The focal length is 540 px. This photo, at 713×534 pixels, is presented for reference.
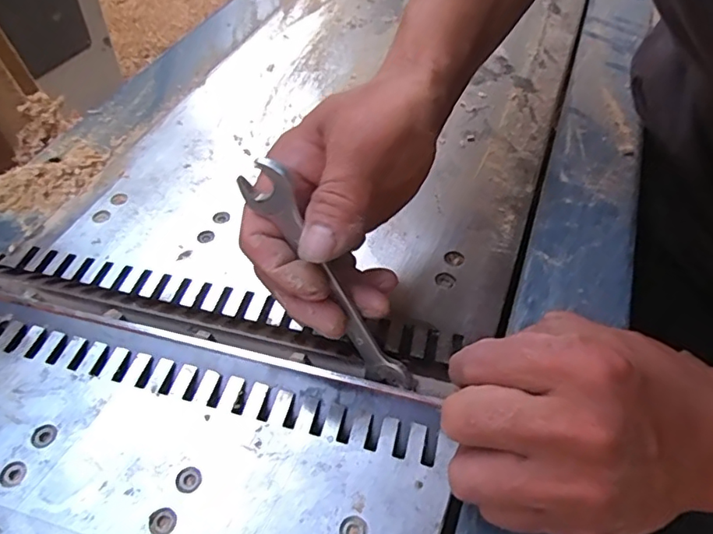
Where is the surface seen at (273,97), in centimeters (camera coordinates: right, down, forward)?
(-7.5, -15.2, 47.7)

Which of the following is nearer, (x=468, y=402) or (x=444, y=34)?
(x=468, y=402)

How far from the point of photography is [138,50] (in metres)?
1.993

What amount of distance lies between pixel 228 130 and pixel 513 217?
0.236m

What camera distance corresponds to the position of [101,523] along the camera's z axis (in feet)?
0.769

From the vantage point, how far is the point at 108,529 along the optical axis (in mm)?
233

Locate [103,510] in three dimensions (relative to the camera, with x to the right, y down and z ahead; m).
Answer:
(-0.116, 0.112, 0.238)

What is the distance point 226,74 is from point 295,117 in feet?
0.329

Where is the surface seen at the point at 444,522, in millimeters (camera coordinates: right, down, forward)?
(39, 114, 241)

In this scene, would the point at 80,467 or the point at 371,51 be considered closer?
the point at 80,467

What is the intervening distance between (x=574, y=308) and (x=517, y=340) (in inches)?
4.46

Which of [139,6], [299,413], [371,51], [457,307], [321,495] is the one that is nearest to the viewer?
[321,495]

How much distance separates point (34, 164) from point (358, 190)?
0.296 m

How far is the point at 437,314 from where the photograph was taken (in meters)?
0.321

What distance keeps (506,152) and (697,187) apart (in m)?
0.134

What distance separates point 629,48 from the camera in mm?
538

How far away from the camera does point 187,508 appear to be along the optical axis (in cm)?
24.1

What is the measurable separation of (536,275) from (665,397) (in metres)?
0.126

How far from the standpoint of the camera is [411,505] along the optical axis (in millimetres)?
245

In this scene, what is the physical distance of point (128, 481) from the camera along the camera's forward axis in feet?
0.811

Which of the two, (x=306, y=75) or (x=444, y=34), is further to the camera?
(x=306, y=75)

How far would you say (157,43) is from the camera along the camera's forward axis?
2.078 m

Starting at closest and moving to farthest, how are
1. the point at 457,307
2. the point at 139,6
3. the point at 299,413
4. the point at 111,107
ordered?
1. the point at 299,413
2. the point at 457,307
3. the point at 111,107
4. the point at 139,6
